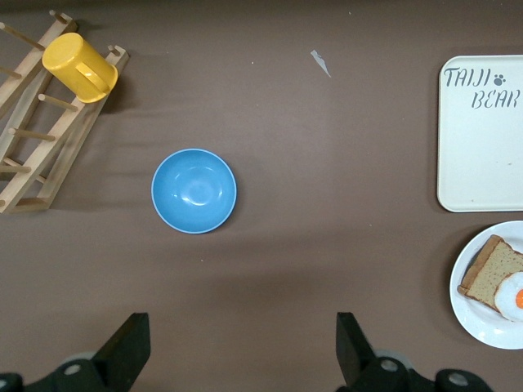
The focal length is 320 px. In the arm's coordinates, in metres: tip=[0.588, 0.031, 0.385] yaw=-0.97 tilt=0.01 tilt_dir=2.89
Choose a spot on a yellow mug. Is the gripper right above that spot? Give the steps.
Yellow mug: pixel (69, 57)
Where the gripper would land: (260, 214)
Error right in the picture ≈ -0.250 m
Error up in the picture ≈ 0.232 m
Picture right, in the arm's axes = (cos(yaw), sin(yaw)) = (cos(-0.97), sin(-0.97)) = (0.565, -0.825)
Picture up, in the arm's axes = (-sin(yaw), cos(yaw)) = (0.825, 0.565)
Move = error right × picture right + error up × picture up = -0.250 × (0.565, -0.825) + 0.232 × (0.825, 0.565) = (0.050, 0.337) m
New position = tip + move = (0.588, 0.031) + (0.050, 0.337) = (0.638, 0.368) m
Distance to move = √(0.050² + 0.337²) = 0.341 m
Lined up (within 0.02 m)? 0.341 ≥ 0.02, so no
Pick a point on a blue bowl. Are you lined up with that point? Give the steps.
Blue bowl: pixel (193, 188)
Where the gripper would land: (260, 214)
Error right in the picture ≈ -0.113 m
Error up in the picture ≈ 0.048 m
Picture right, in the arm's axes = (cos(yaw), sin(yaw)) = (cos(-0.97), sin(-0.97)) = (0.565, -0.825)
Picture up, in the arm's axes = (-sin(yaw), cos(yaw)) = (0.825, 0.565)
Move = error right × picture right + error up × picture up = -0.113 × (0.565, -0.825) + 0.048 × (0.825, 0.565) = (-0.024, 0.120) m
New position = tip + move = (0.588, 0.031) + (-0.024, 0.120) = (0.564, 0.151) m
Distance to move = √((-0.024)² + 0.120²) = 0.122 m
Lined up (within 0.02 m)? 0.122 ≥ 0.02, so no
